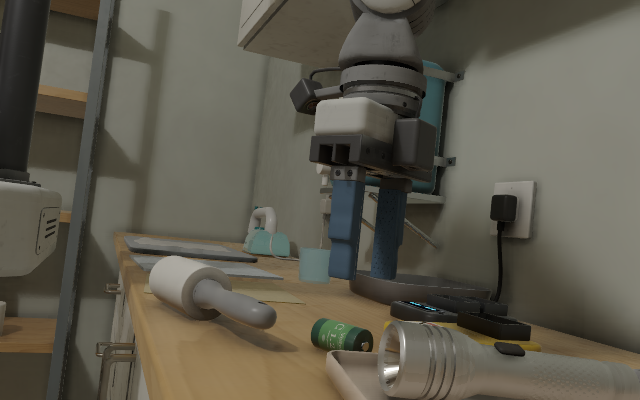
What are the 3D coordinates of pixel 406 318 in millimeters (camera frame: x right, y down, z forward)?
(102, 140, 639)

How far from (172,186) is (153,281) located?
65.22 inches

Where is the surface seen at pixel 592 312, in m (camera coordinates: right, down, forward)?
(0.337, 0.139, 0.668)

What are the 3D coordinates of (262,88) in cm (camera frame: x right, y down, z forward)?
(-24.6, -47.6, 230.6)

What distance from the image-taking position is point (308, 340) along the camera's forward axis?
47.6 cm

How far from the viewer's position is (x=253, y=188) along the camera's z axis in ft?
7.51

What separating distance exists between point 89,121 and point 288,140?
652mm

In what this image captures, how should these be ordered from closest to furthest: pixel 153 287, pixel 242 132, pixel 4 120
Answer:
pixel 153 287
pixel 4 120
pixel 242 132

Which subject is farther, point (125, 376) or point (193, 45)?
point (193, 45)

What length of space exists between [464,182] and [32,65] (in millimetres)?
685

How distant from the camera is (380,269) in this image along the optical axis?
1.476ft

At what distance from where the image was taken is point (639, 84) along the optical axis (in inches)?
25.46

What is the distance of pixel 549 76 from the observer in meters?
0.79

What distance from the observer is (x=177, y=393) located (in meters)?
0.30

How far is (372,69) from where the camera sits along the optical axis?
406 millimetres

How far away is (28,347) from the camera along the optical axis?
1.62m

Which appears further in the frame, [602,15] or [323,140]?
[602,15]

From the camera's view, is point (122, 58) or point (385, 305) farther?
point (122, 58)

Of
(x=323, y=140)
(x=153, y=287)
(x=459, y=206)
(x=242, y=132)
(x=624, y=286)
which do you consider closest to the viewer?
(x=323, y=140)

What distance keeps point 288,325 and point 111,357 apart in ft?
0.94

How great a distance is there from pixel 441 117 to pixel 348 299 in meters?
0.41

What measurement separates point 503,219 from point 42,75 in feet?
6.02

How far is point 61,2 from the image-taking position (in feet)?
6.26
